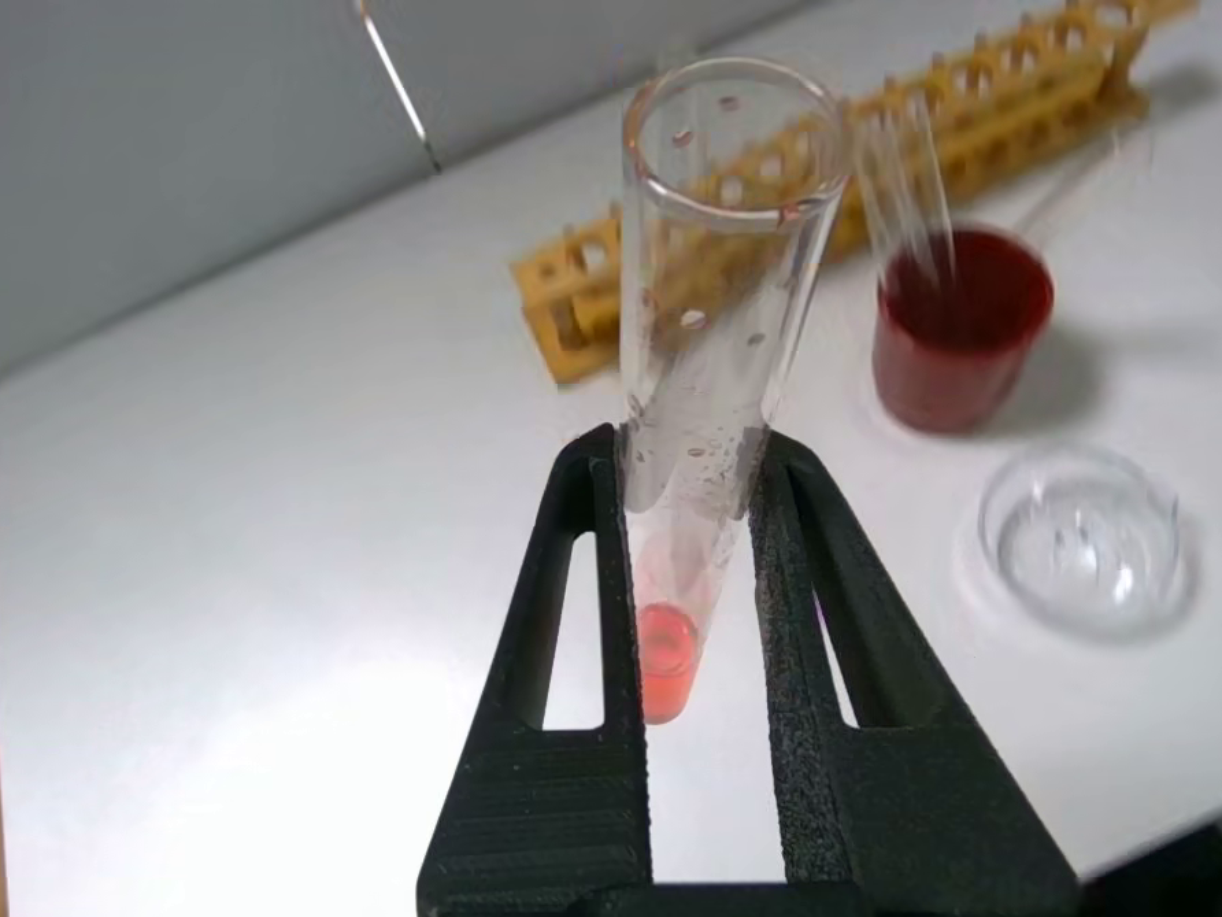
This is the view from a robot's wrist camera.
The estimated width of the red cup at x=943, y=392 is 0.08 meters.
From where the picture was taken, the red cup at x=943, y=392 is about 0.44 meters away.
